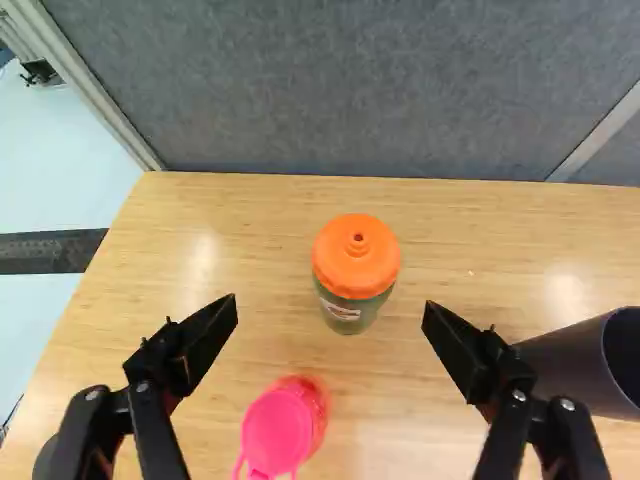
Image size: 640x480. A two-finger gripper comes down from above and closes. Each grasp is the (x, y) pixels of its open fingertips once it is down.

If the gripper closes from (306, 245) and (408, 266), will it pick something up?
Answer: Yes

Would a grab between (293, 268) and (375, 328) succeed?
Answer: No

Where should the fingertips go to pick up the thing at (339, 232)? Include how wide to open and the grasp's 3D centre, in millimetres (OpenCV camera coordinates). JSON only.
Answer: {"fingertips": [[300, 253], [411, 268]], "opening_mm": 90, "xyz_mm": [21, 10, 193]}

